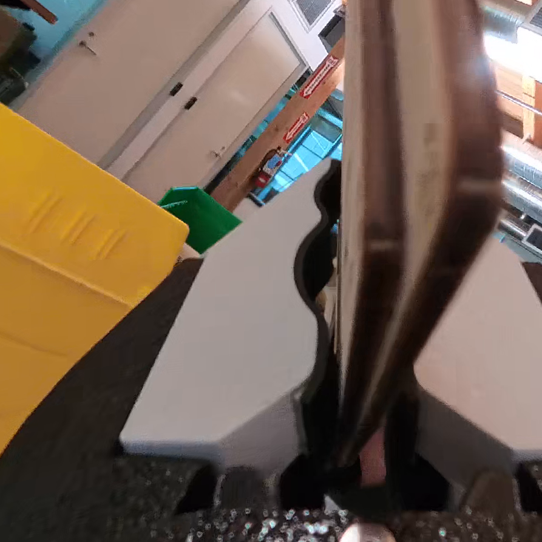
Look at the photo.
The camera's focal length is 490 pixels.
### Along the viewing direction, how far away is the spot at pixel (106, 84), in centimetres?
441.4

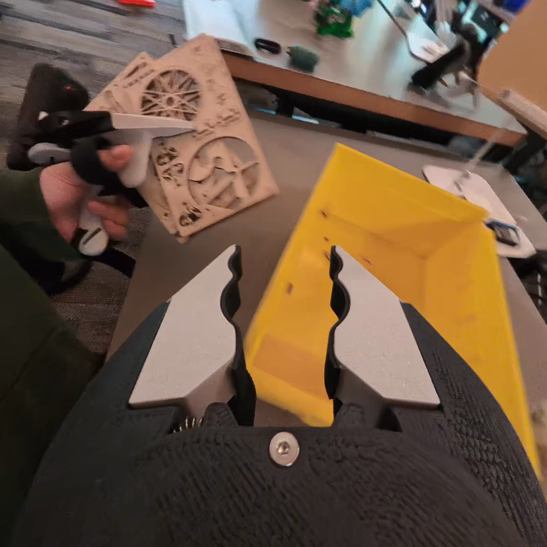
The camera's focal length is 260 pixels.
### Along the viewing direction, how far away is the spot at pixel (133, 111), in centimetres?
24.6

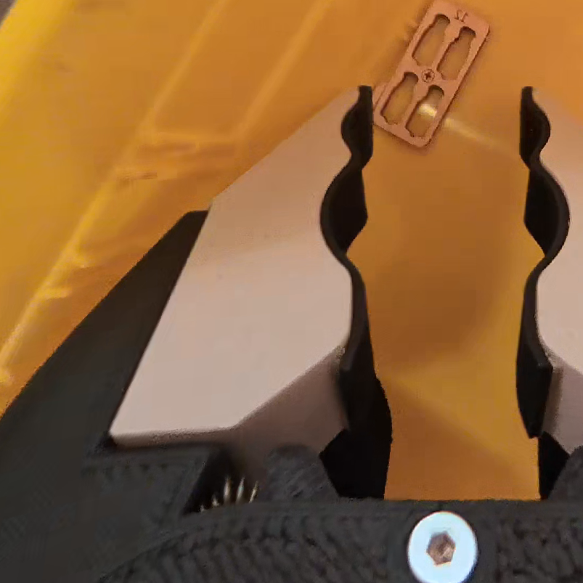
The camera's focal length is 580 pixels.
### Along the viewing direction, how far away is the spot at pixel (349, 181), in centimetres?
10.2

